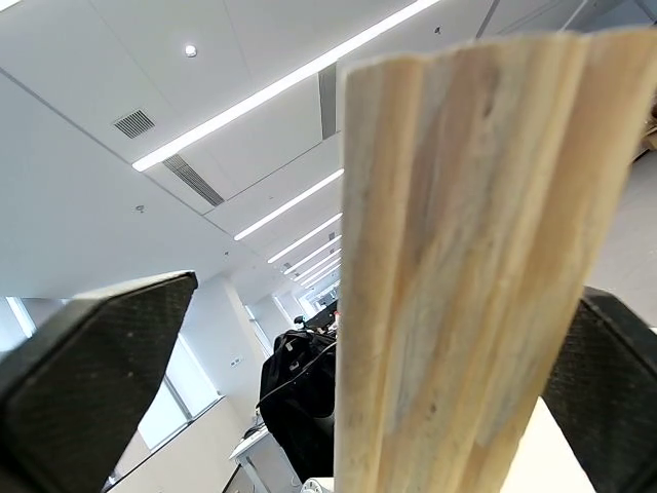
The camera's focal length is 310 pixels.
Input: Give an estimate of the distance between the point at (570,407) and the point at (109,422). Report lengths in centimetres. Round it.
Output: 10cm
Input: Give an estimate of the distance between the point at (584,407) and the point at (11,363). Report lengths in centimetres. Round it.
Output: 11cm
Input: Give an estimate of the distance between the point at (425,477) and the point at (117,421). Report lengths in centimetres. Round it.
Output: 7cm
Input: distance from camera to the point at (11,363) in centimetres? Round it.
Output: 5cm
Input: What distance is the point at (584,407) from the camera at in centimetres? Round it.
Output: 7cm
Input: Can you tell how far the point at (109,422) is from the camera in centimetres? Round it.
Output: 6cm
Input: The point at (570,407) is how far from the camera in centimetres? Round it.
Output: 7cm
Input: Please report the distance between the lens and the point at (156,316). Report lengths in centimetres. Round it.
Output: 8cm
